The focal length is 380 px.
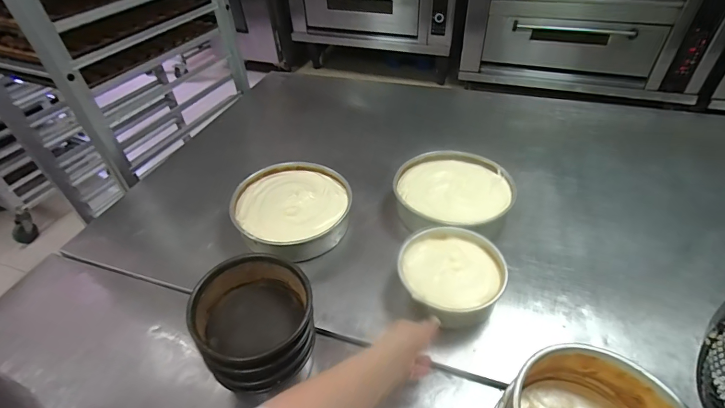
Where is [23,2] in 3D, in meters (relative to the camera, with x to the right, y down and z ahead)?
(-0.765, -0.455, 0.852)

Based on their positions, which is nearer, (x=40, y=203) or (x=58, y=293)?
(x=58, y=293)

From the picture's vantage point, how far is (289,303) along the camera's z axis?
0.603 m

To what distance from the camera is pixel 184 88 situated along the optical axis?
1762 millimetres

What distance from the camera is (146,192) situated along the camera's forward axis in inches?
40.82

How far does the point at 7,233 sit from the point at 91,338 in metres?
1.746

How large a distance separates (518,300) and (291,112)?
108.5cm

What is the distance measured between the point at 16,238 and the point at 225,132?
144.6 centimetres

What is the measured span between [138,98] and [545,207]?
150.7 cm

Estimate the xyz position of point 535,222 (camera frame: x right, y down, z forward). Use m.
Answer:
(0.380, 0.040, 0.827)

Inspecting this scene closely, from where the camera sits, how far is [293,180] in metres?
0.906

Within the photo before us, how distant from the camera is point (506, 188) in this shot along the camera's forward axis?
0.842m

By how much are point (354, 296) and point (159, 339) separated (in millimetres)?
372

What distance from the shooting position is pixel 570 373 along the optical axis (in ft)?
1.486

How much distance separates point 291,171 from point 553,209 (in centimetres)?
61.9

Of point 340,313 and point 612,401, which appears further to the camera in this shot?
point 340,313

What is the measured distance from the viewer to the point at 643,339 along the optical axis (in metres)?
0.642

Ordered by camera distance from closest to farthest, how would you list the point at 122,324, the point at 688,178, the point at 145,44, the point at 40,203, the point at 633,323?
the point at 633,323 < the point at 122,324 < the point at 688,178 < the point at 145,44 < the point at 40,203

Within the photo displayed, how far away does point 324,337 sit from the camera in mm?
690

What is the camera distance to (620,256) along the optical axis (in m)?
0.762

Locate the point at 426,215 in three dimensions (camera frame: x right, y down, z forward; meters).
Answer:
(0.136, 0.024, 0.811)

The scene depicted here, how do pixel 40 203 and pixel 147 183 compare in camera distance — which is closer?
pixel 147 183

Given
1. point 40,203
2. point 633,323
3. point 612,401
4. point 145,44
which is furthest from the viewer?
point 40,203
